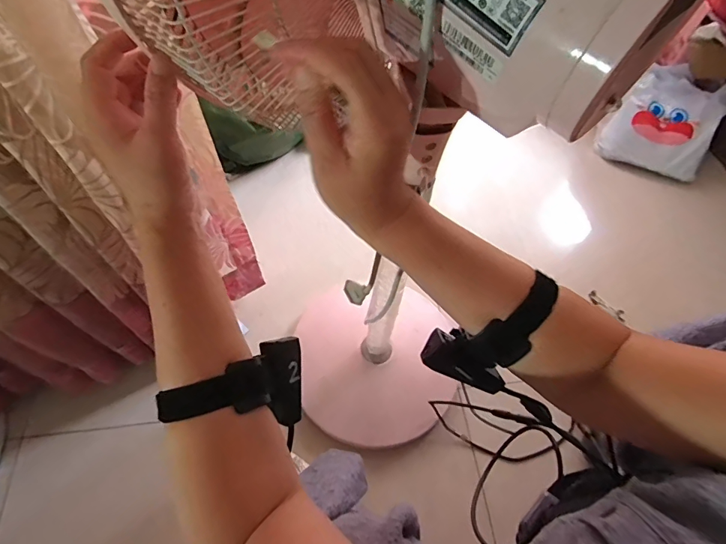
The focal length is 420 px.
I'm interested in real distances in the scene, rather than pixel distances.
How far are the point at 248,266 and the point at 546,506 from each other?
24.59 inches

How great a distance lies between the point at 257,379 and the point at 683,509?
27.8cm

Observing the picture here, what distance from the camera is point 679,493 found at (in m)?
0.252

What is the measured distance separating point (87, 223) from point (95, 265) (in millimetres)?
81

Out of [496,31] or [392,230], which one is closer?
[496,31]

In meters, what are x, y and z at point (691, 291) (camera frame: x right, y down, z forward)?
(1.172, 0.066, 1.527)

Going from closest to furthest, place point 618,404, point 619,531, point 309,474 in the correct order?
point 619,531 → point 618,404 → point 309,474

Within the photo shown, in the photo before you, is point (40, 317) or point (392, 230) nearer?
point (392, 230)

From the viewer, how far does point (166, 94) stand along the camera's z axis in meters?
0.274

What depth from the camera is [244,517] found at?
0.886 feet

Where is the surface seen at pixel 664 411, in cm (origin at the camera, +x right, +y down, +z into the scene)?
(19.2, 8.9, 27.6)

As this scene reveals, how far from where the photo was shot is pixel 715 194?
124.0 cm

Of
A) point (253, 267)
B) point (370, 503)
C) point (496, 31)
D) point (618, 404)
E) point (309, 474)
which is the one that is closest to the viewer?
point (496, 31)

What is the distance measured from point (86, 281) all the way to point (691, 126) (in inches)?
59.62

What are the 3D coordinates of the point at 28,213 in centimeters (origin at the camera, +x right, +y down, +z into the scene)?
(-35.1, -6.1, 43.6)

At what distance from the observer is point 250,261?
82.7 cm

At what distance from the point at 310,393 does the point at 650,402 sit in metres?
0.585

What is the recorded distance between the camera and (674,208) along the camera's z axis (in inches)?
52.00

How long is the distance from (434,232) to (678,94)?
1.371 m

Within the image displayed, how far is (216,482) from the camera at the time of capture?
273mm

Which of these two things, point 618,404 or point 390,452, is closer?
point 618,404

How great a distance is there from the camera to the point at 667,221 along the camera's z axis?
1.366 meters

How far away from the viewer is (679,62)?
49.64 inches
